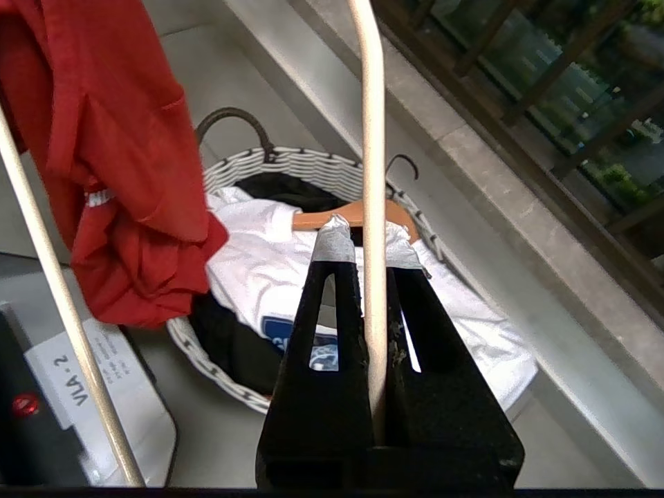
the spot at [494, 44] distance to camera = 75.7 centimeters
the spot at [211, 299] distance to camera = 53.1 centimeters
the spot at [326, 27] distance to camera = 86.0 centimeters
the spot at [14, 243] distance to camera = 82.0 centimeters
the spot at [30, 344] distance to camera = 49.8 centimeters
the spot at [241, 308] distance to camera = 50.6 centimeters
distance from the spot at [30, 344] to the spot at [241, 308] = 24.6 centimeters
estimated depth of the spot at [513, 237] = 77.1 centimeters
